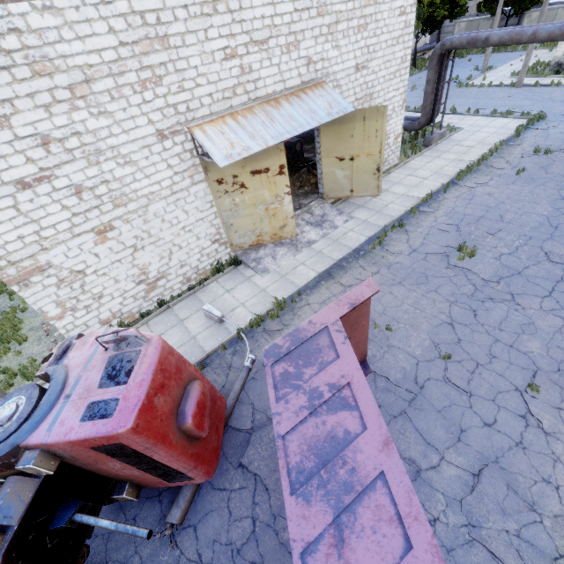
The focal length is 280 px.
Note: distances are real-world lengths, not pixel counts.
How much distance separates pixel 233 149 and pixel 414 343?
7.89 meters

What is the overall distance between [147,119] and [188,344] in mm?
6866

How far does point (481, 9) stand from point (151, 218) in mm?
70712

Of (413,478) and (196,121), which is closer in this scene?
(413,478)

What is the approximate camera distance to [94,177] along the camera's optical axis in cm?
790

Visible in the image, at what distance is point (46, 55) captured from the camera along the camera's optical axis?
20.8ft

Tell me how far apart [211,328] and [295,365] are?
5.72m

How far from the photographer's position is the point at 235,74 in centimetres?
905

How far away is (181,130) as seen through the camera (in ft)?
28.8

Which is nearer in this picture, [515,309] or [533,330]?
[533,330]

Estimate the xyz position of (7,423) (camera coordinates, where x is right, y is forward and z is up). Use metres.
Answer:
(-4.98, 5.11, -2.56)

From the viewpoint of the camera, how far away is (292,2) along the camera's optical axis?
9.18 metres

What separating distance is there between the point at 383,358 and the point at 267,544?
487 cm

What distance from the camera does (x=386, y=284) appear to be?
32.3 feet

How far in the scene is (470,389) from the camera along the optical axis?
686 centimetres

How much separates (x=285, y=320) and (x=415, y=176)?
11.7 meters

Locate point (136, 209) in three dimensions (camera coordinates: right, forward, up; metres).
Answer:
(-4.62, 8.94, 2.30)

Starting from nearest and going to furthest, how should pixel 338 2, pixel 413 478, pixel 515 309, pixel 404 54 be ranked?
pixel 413 478, pixel 515 309, pixel 338 2, pixel 404 54

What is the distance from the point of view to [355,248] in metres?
11.6

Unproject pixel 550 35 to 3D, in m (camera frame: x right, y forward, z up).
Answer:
(11.39, 11.97, 10.45)

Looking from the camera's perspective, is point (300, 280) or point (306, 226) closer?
point (300, 280)

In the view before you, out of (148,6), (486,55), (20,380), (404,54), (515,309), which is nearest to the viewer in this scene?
(148,6)

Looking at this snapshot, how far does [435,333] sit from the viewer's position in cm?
812
